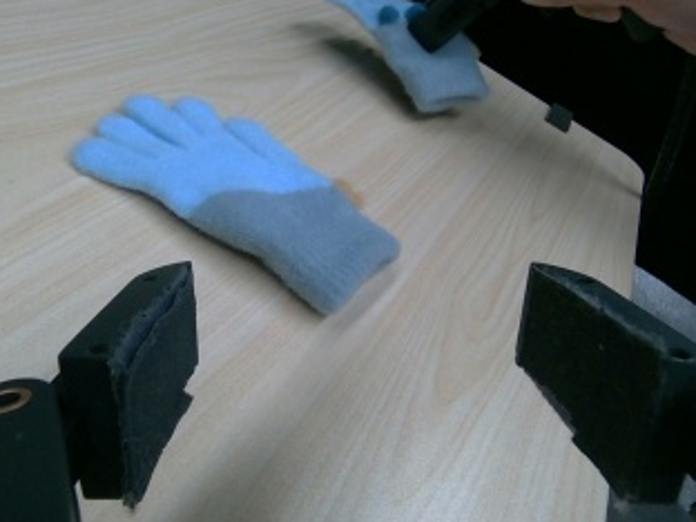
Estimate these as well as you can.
(1) How far does the point at (x=286, y=351) lie from the point of view of this shot, in cm?
Solution: 16.7 centimeters.
(2) the camera and the point at (x=364, y=103) less than 15 centimeters apart?
Solution: No.
(3) Quick one: the point at (x=105, y=141) or the point at (x=250, y=146), which is farther out from the camera?
Solution: The point at (x=250, y=146).
